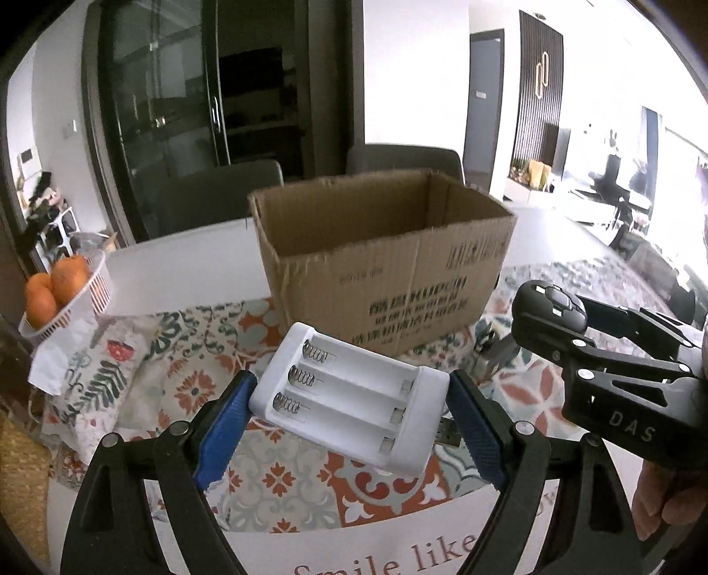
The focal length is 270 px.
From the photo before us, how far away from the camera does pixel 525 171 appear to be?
2.076 m

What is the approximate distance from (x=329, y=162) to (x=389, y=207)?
1355mm

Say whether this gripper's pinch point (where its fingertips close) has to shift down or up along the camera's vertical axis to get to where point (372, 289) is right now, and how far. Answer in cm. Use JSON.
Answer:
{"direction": "up", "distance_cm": 4.3}

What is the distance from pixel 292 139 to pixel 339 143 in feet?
1.410

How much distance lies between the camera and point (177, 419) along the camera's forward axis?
0.224 m

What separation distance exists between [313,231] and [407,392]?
0.247 metres

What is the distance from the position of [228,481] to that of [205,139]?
5.098ft

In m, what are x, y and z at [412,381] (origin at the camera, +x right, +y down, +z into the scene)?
(0.026, 0.035, 0.110)

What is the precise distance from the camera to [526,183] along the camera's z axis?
80.86 inches

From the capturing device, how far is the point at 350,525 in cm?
16.1

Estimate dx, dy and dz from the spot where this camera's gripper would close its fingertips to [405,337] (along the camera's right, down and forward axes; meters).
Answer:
(0.055, 0.002, 0.138)

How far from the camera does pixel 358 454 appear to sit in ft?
0.305

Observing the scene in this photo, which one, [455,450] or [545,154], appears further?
[545,154]

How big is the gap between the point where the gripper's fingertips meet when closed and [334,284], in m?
0.072

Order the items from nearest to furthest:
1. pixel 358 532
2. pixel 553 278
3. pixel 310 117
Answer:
pixel 358 532 < pixel 553 278 < pixel 310 117

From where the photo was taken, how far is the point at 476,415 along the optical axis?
8.1cm

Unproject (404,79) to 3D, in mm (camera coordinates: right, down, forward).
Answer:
(272, -1122, 1021)

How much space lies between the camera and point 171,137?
1057 mm

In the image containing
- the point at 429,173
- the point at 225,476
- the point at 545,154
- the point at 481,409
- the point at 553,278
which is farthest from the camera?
the point at 545,154

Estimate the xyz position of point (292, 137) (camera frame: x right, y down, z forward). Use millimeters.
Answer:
(-399, -1112, 1581)

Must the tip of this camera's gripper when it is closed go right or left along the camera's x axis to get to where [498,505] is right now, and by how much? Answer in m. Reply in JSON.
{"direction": "right", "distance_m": 0.036}

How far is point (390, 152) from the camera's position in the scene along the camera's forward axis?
72.7 centimetres

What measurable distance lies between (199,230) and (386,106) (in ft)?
3.719

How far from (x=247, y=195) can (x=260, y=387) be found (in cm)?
60.8

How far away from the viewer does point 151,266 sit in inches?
17.59

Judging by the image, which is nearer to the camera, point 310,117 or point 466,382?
point 466,382

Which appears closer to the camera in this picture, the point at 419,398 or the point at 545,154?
the point at 419,398
